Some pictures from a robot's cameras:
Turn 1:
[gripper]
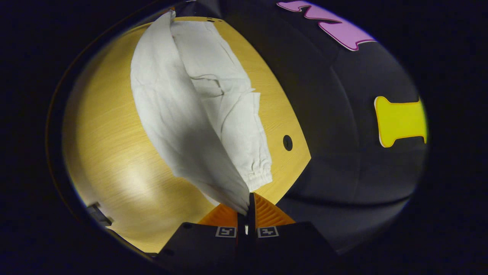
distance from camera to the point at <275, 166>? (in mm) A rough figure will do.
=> It's 323 mm away.
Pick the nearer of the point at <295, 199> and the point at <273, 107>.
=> The closer one is the point at <273, 107>.
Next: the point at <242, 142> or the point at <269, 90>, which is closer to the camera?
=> Closer: the point at <242, 142>
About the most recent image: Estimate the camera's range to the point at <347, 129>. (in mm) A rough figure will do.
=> The depth is 284 mm.
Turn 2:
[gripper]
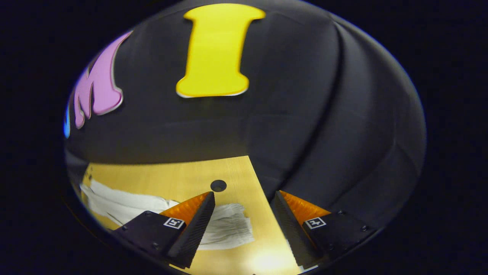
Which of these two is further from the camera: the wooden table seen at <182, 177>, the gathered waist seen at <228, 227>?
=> The wooden table is more distant.
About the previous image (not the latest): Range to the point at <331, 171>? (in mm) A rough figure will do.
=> Depth: 377 mm.
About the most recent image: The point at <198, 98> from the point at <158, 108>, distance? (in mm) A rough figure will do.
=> Around 111 mm.
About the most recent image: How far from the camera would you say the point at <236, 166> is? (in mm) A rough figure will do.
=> Approximately 468 mm.
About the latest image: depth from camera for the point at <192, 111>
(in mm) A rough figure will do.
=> Estimated at 275 mm.
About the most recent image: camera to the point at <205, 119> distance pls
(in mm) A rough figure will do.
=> Estimated at 305 mm.
